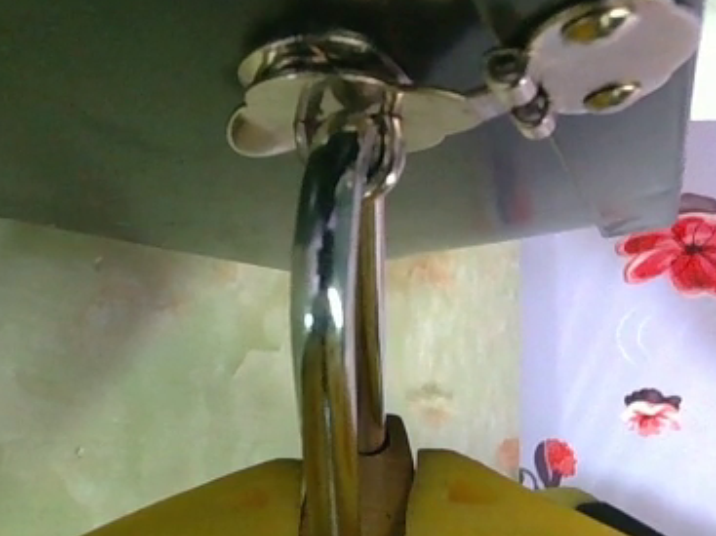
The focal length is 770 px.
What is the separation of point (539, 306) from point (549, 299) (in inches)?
0.43

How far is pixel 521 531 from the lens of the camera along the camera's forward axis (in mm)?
74

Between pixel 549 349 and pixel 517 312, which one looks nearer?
pixel 517 312

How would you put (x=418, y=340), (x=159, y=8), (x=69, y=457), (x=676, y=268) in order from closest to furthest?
1. (x=159, y=8)
2. (x=69, y=457)
3. (x=418, y=340)
4. (x=676, y=268)

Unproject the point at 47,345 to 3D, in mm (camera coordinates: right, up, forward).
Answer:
(-56, -14, 137)

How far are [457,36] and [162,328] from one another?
0.120 m

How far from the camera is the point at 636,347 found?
2.112 ft

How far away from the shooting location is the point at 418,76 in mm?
74

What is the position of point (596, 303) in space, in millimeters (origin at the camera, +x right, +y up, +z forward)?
(203, -29, 661)

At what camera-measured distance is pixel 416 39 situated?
68 mm

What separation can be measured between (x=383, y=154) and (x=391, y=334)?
0.249m

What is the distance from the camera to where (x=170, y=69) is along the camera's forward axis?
7.4 centimetres

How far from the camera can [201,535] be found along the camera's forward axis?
72mm

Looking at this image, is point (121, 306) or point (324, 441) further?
point (121, 306)

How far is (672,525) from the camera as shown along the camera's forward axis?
0.613 metres

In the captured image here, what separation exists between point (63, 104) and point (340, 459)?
0.048 m

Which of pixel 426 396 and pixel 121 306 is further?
pixel 426 396

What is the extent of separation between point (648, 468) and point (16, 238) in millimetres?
596

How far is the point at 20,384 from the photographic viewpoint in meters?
0.131

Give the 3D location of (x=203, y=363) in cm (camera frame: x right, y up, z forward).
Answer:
(-3.7, -2.3, 18.6)

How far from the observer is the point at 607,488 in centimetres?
63.3

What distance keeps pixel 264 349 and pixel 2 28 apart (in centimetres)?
15.4

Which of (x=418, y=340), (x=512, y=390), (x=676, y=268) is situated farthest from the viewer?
(x=676, y=268)
